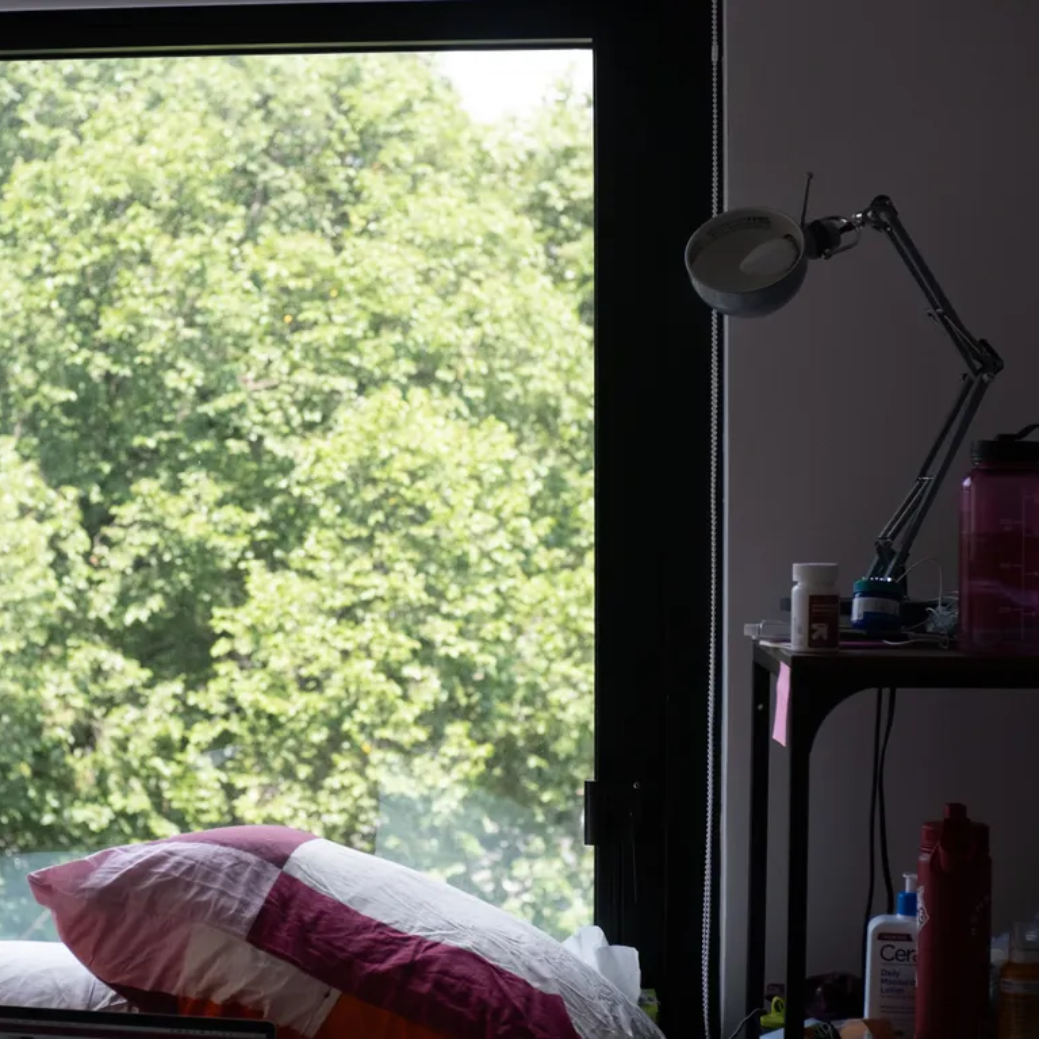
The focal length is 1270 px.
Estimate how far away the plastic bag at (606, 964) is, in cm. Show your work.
Edges: (567, 937), (640, 997)
True size ≈ 12.9 cm
Size in pixels = √((640 − 567)² + (997 − 937)²) = 94 px
Depth = focal length × true size ÷ size in pixels = 1270 × 12.9 ÷ 94 = 174.3 cm
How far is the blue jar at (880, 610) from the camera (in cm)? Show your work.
Edges: (877, 577), (877, 636)
True size ≈ 6.4 cm
Size in pixels = 636 − 577 = 59 px
Depth = focal length × true size ÷ size in pixels = 1270 × 6.4 ÷ 59 = 137.8 cm
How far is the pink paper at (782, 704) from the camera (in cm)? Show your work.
Edges: (783, 663), (778, 744)
True size ≈ 8.5 cm
Size in pixels = √((783 − 778)² + (744 − 663)²) = 81 px
Depth = focal length × true size ÷ size in pixels = 1270 × 8.5 ÷ 81 = 133.3 cm
